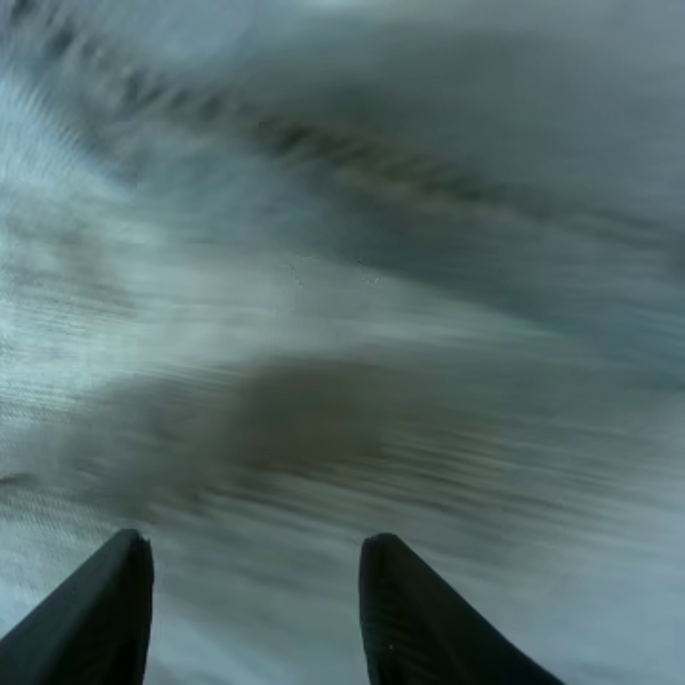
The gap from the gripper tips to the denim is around 3.0 inches.
